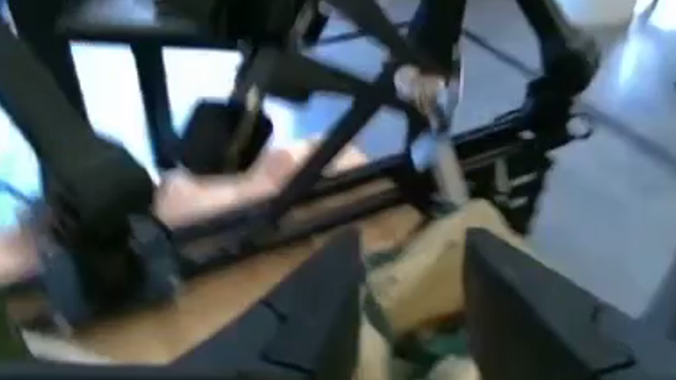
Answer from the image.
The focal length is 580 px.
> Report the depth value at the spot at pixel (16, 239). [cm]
About 62.9 centimetres.
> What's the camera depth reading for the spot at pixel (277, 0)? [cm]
About 27.1 centimetres.
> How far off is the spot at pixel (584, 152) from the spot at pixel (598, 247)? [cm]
About 54.7 centimetres.
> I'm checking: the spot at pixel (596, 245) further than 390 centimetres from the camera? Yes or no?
No.
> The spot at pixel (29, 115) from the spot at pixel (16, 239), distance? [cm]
About 20.8 centimetres.
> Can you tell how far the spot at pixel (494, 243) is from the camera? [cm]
About 9.7 centimetres.
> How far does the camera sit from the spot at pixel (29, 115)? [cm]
About 48.0 centimetres.
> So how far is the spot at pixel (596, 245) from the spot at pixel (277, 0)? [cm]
About 187.0 centimetres.
